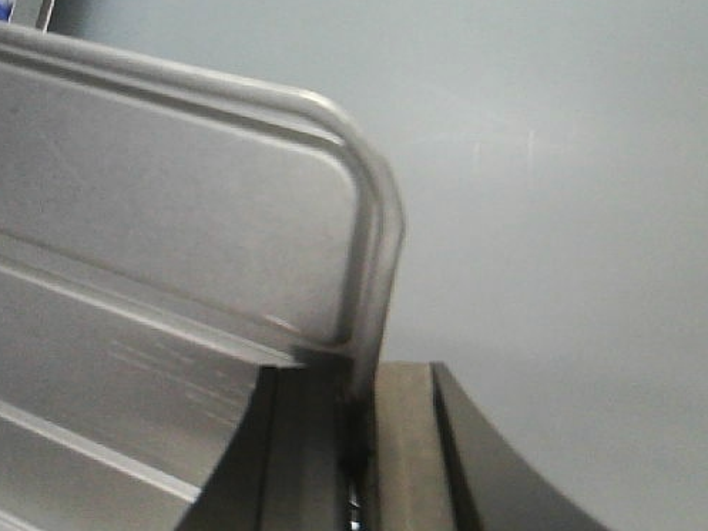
### Give me the depth of the spot at column 23, row 286. Use cm. No need to be exact. Use a full sentence.
The spot at column 23, row 286 has a depth from the camera of 15 centimeters.

### Determine the distance from the spot at column 23, row 286 to the spot at column 432, row 521. Use cm. No need to be exact. Use a full sentence.
The direct distance between the spot at column 23, row 286 and the spot at column 432, row 521 works out to 10 centimeters.

### Is it the case that the spot at column 375, row 252 lies farther from the camera than the spot at column 432, row 521? Write 1 for yes and 0 for no.
1

### How far does the spot at column 184, row 248 lie from the point of view of this shot, in cm? No need to be exact. Use a full sentence.
In this image, the depth of the spot at column 184, row 248 is roughly 13 centimeters.

